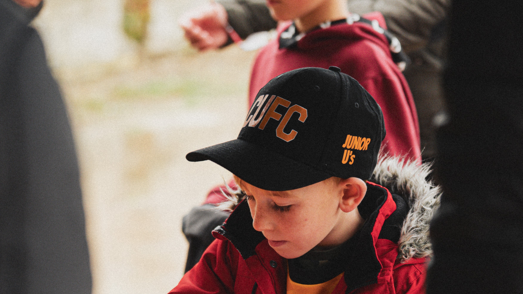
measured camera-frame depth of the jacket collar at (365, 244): 105.6 centimetres.
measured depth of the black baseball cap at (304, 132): 102.5 centimetres.
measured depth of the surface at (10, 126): 54.4 centimetres.
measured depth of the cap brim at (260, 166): 103.2 centimetres.
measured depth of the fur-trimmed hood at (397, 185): 114.7 centimetres.
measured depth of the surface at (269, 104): 103.9 centimetres.
